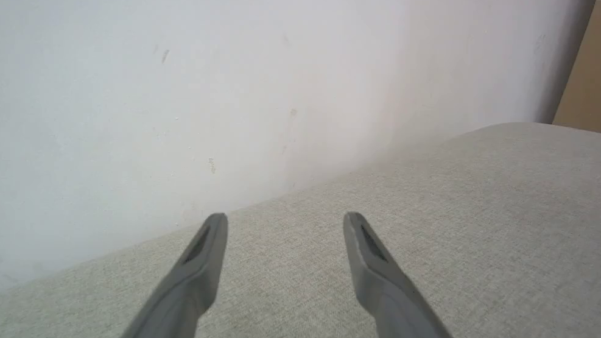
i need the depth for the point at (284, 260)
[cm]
About 19.6 cm from the camera.

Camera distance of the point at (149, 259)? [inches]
It's roughly 8.6 in from the lens.

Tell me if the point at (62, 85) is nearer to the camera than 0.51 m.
yes

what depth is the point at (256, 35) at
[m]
0.350 m, roughly.

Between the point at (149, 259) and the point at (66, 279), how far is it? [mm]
About 59 mm.

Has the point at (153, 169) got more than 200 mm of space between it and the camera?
yes

